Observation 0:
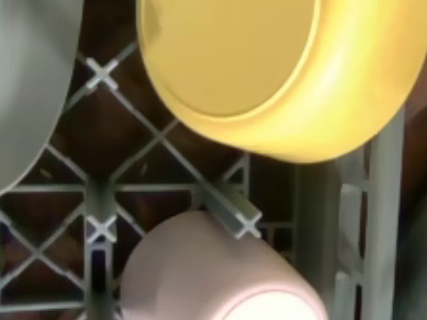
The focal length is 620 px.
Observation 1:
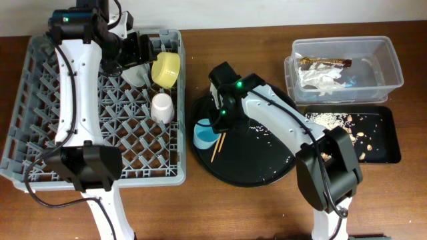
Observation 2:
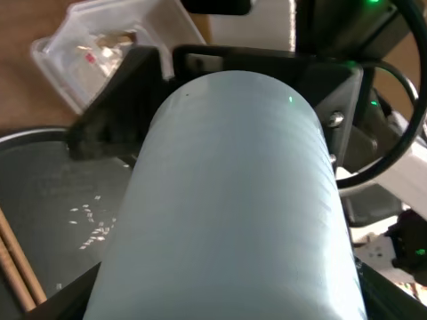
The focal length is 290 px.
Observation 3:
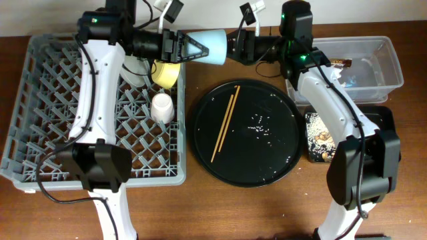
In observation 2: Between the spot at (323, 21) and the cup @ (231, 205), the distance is 17 cm.
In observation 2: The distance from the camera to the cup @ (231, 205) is 6 cm.
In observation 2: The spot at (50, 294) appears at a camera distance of 34 cm.
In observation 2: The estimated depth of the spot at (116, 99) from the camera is 15 cm.
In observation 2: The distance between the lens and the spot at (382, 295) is 6 cm.
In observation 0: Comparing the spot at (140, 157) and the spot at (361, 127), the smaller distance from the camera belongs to the spot at (361, 127).
